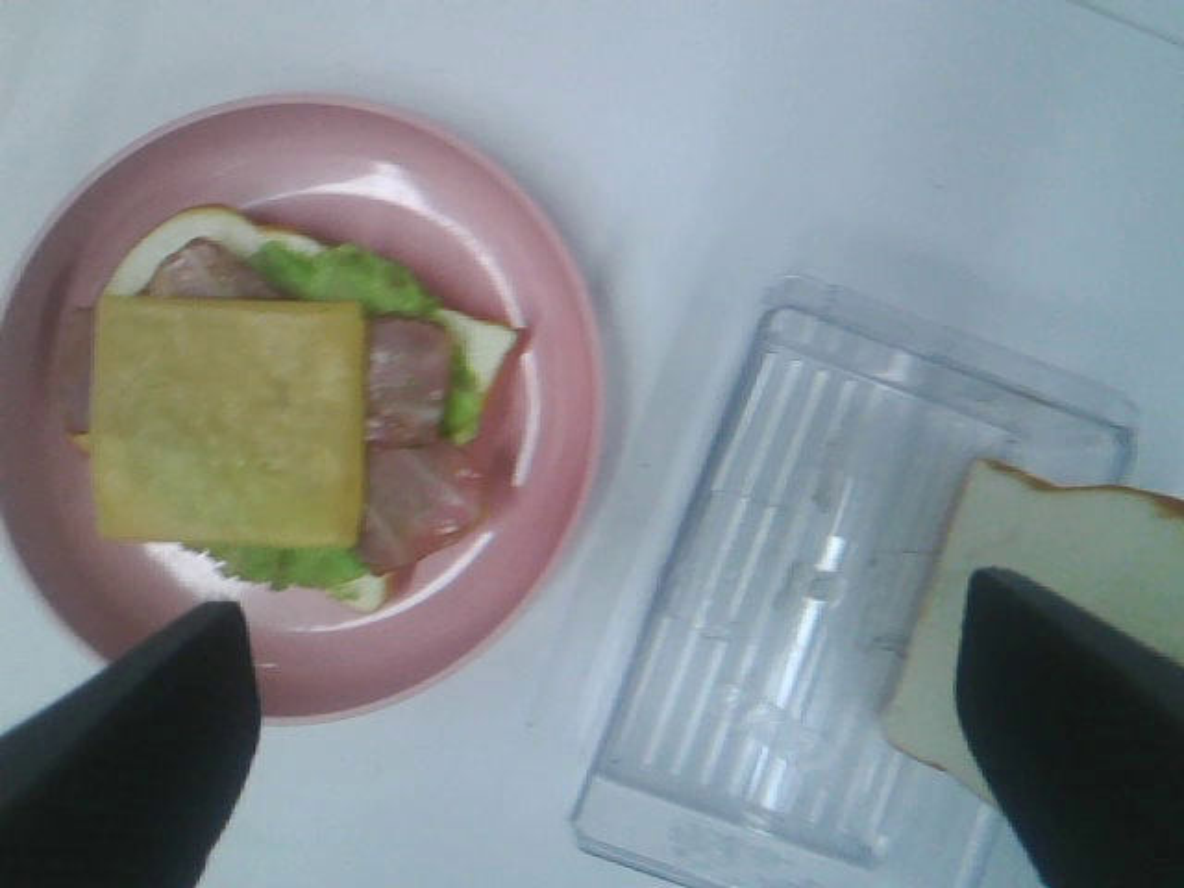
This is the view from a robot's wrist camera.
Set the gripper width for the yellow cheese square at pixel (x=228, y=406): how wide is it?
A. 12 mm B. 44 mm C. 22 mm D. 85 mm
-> D.
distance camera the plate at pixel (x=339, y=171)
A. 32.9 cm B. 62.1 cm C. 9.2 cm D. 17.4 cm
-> A.
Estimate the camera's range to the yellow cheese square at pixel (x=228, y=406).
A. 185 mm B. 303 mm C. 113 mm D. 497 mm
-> B.
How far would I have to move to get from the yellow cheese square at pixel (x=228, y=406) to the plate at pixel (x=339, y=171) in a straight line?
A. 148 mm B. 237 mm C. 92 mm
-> C.
